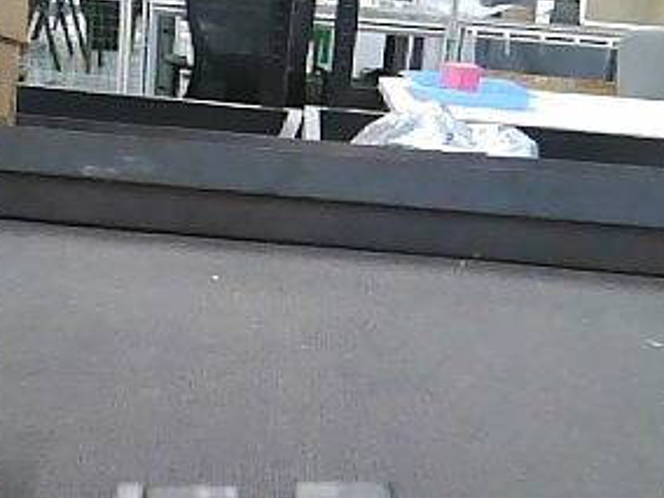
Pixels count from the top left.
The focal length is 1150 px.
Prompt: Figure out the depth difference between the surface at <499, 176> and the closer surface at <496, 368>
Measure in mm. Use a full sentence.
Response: Along the optical axis, the surface at <499, 176> lies beyond the surface at <496, 368> by 240 mm.

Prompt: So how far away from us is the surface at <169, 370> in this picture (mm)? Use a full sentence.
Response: The camera sees the surface at <169, 370> at a depth of 675 mm.

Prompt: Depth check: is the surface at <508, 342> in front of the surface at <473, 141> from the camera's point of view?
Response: Yep.

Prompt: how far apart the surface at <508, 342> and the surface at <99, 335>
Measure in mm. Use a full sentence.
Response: The segment joining the surface at <508, 342> and the surface at <99, 335> has a length of 270 mm.

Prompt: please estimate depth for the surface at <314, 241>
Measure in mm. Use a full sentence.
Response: The camera sees the surface at <314, 241> at a depth of 987 mm.

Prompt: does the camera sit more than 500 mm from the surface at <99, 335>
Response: Yep.

